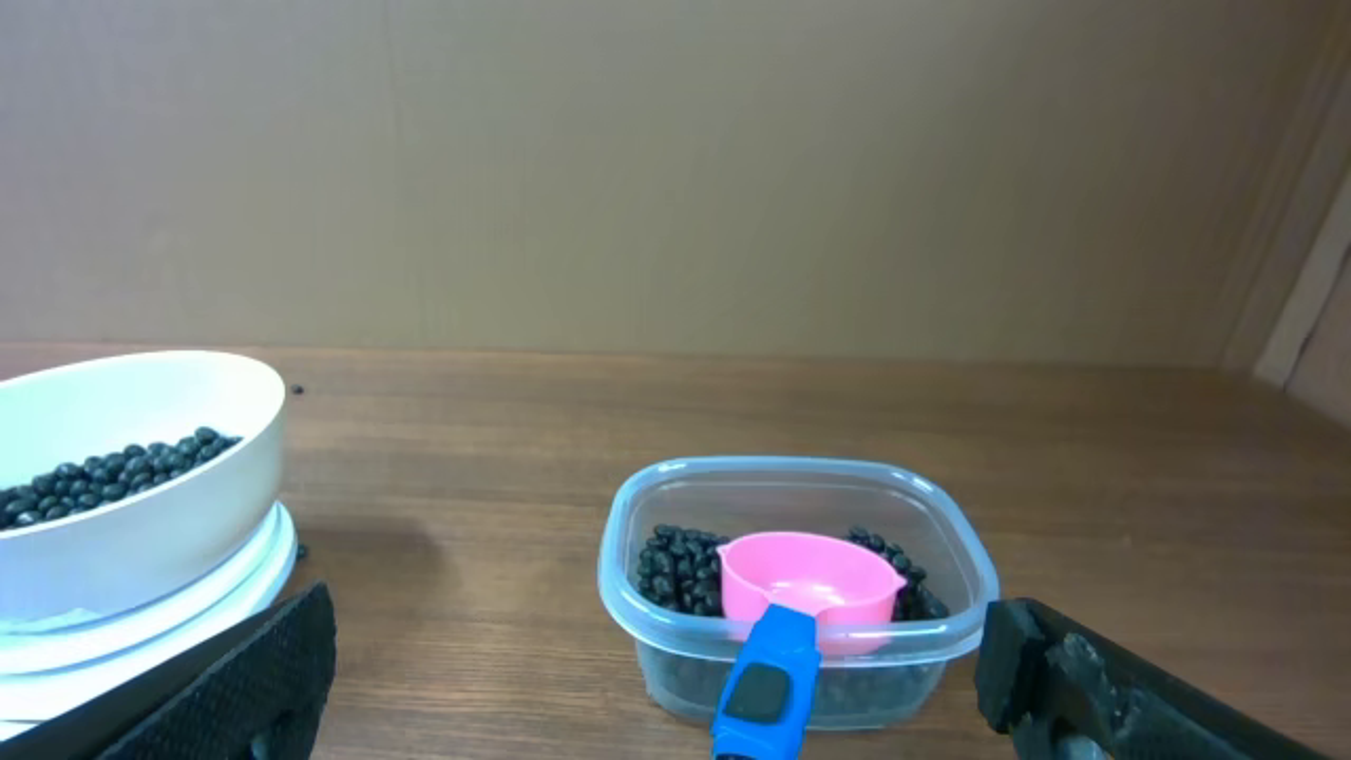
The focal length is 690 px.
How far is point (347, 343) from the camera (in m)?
0.646
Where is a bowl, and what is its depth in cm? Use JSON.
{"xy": [91, 562], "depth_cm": 25.8}
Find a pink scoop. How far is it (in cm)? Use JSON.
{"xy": [805, 571], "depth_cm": 30.2}
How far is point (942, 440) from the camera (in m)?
0.510
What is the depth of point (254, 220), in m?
0.598
